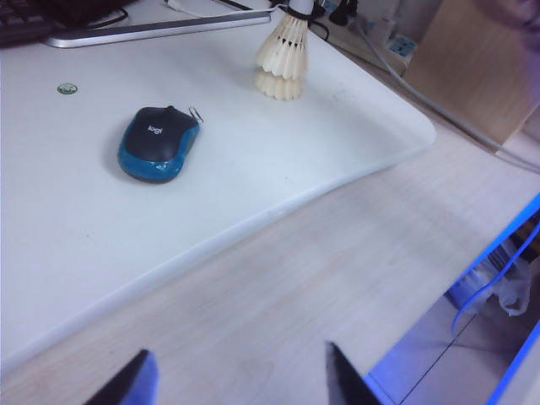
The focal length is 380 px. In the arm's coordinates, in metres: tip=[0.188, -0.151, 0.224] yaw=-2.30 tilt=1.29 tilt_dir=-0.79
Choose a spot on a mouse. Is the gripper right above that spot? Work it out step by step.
Mouse: pixel (158, 138)
Going straight down, the gripper lands: below the image
Error right in the image ≈ -0.071 m
Error up in the image ≈ 0.225 m
Image right, in the arm's axes = (cos(yaw), sin(yaw)) = (cos(-2.30), sin(-2.30)) = (-0.666, -0.746)
Image up, in the arm's axes = (-sin(yaw), cos(yaw)) = (0.746, -0.666)
Move = error right × image right + error up × image up = -0.071 × (-0.666, -0.746) + 0.225 × (0.746, -0.666) = (0.215, -0.097) m
New position = tip + move = (0.188, -0.151) + (0.215, -0.097) = (0.403, -0.248) m
Length of the move = √(0.215² + (-0.097)²) = 0.236 m
Lined up (within 0.02 m)? 0.236 ≥ 0.02, so no
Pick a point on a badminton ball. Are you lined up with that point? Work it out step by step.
Badminton ball: pixel (282, 56)
Going straight down, the gripper lands: below the image
Error right in the image ≈ 0.032 m
Error up in the image ≈ 0.385 m
Image right, in the arm's axes = (cos(yaw), sin(yaw)) = (cos(-2.30), sin(-2.30)) = (-0.666, -0.746)
Image up, in the arm's axes = (-sin(yaw), cos(yaw)) = (0.746, -0.666)
Move = error right × image right + error up × image up = 0.032 × (-0.666, -0.746) + 0.385 × (0.746, -0.666) = (0.266, -0.280) m
New position = tip + move = (0.188, -0.151) + (0.266, -0.280) = (0.454, -0.431) m
Length of the move = √(0.266² + (-0.280)²) = 0.386 m
Lined up (within 0.02 m)? 0.386 ≥ 0.02, so no
